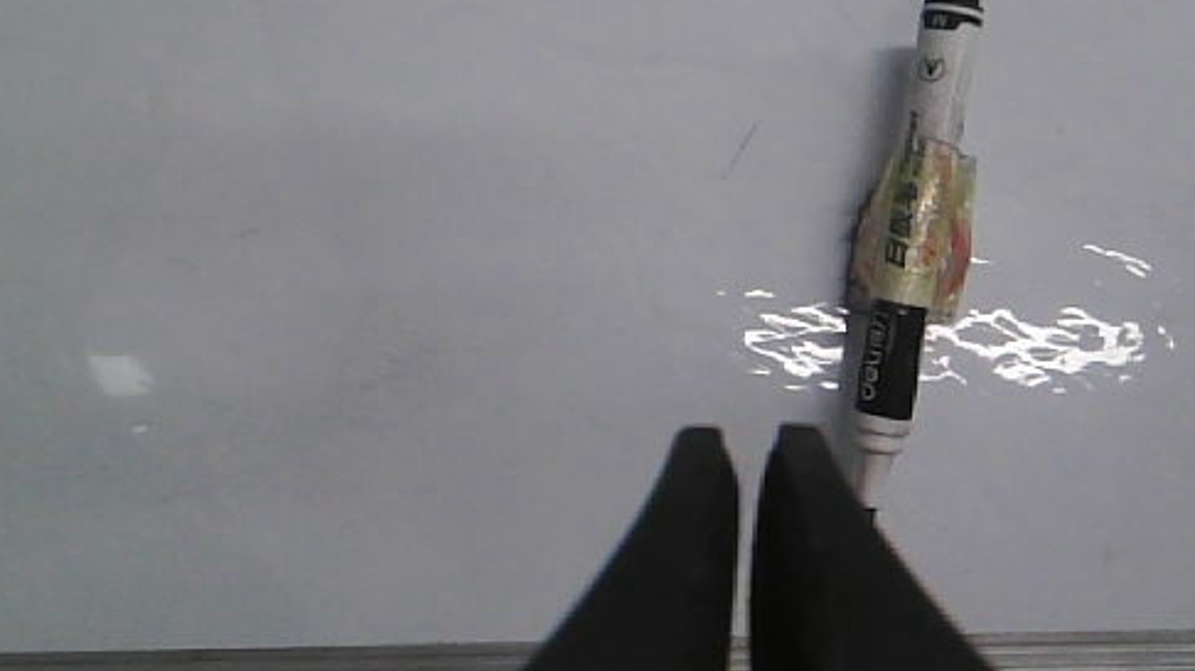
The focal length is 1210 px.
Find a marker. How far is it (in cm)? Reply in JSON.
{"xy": [913, 256], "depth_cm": 29.3}
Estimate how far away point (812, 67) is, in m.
0.321
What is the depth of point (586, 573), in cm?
30.6
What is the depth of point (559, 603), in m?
0.305
